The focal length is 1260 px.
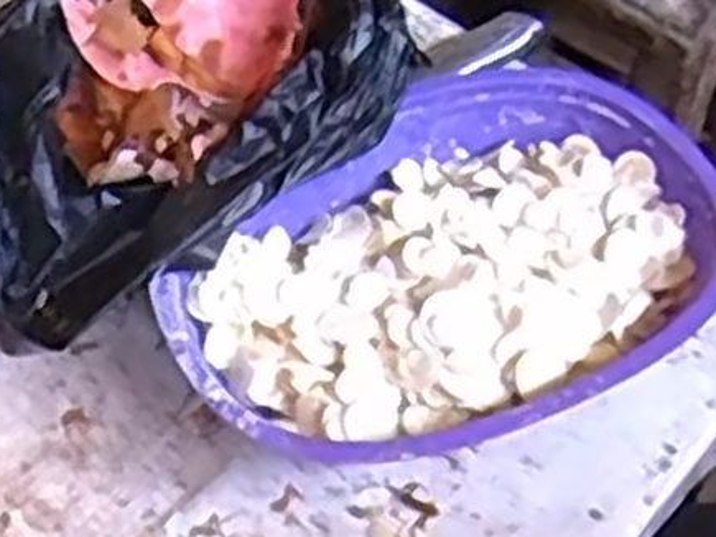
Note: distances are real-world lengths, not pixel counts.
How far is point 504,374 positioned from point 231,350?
0.455ft

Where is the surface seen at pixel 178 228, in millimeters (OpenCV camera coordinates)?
(-91, -20, 631)

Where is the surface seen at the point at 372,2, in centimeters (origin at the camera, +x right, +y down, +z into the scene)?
(0.8, -14.2, 67.5)

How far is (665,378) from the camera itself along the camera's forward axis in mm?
696

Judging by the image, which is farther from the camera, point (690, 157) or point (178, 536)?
point (690, 157)

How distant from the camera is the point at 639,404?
0.681 meters

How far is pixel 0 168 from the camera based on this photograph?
0.625 meters

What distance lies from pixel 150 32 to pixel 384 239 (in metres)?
0.172

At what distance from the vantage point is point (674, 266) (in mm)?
678

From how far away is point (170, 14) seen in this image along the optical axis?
0.719 metres

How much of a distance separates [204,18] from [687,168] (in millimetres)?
289

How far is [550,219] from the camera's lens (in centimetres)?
69.3

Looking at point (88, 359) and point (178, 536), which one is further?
point (88, 359)

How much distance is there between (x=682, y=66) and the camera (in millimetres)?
867

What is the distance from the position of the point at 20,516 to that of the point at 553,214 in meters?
0.325

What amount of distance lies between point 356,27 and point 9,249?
21.4 cm

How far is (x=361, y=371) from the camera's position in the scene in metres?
0.631

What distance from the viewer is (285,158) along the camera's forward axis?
0.661 m

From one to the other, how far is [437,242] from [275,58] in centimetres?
15.6

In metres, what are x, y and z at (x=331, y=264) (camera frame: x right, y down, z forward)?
(-0.014, -0.002, 0.678)
